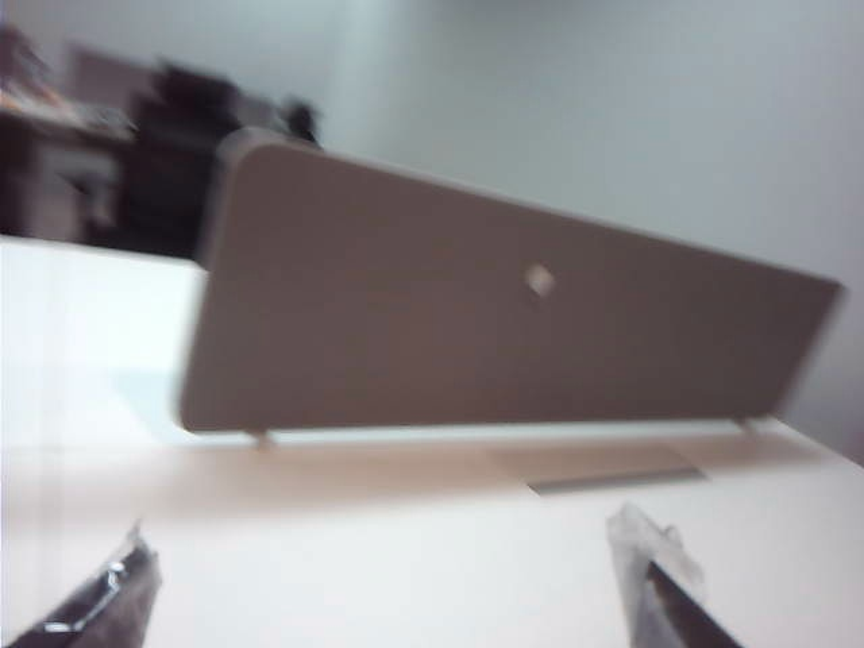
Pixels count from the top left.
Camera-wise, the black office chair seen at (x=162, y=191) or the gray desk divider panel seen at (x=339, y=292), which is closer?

gray desk divider panel

